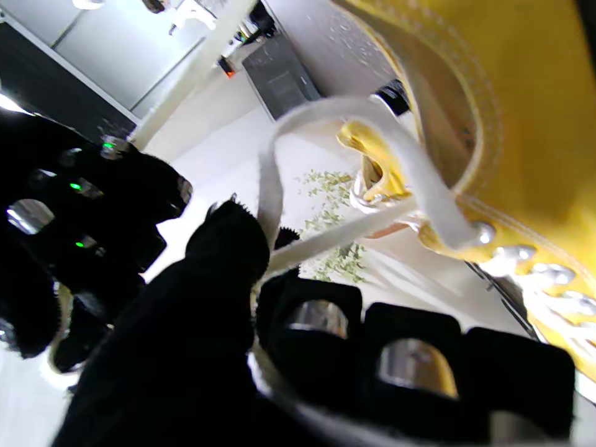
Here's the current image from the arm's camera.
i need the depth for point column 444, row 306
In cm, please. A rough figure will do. 43 centimeters.
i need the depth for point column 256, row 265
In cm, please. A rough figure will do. 9 centimeters.
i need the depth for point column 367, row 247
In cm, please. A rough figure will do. 52 centimeters.
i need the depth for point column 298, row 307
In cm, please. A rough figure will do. 8 centimeters.
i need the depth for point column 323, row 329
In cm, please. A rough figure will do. 7 centimeters.
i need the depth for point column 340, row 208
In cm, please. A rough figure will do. 57 centimeters.
